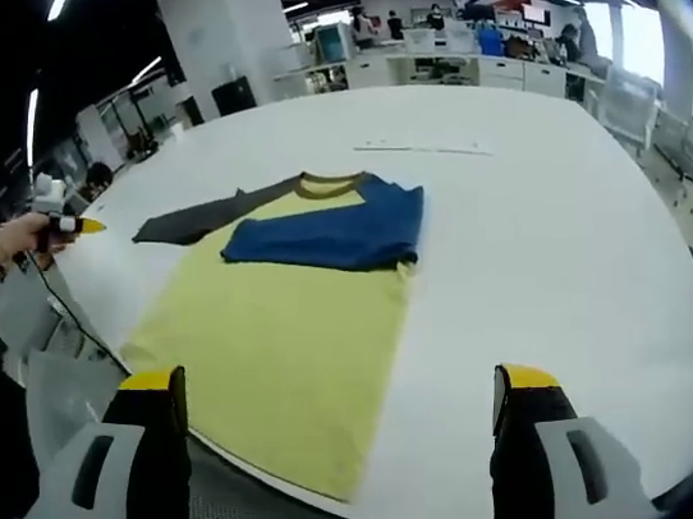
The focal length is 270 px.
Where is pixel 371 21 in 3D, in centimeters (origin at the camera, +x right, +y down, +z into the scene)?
(45.1, -391.2, 314.9)

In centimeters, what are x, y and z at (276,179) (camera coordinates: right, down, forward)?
(-14.4, -16.5, 53.0)

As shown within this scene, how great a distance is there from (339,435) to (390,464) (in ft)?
0.168

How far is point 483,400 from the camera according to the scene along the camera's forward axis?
187 mm

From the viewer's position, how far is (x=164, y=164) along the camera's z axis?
0.949 metres

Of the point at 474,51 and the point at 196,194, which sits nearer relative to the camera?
the point at 196,194

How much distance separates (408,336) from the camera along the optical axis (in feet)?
0.814

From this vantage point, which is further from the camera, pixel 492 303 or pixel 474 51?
pixel 474 51

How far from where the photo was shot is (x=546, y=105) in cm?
59.6

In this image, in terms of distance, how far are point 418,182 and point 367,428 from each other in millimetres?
361

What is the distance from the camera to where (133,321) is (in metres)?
0.339

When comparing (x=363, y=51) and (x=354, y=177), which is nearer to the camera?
(x=354, y=177)

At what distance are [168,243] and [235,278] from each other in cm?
24.9

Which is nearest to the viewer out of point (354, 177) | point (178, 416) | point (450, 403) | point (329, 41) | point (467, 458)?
point (178, 416)

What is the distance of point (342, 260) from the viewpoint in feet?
1.080

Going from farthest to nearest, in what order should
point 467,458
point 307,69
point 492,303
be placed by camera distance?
point 307,69 → point 492,303 → point 467,458

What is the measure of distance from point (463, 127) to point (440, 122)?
64mm

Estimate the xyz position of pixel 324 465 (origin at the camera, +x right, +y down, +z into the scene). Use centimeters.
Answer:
(-1.7, 17.3, 17.8)

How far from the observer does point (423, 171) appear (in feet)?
1.425

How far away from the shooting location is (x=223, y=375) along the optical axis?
255mm

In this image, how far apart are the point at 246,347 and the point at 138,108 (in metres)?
6.510

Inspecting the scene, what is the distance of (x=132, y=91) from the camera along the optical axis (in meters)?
3.562

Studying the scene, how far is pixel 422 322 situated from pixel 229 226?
35.7 cm
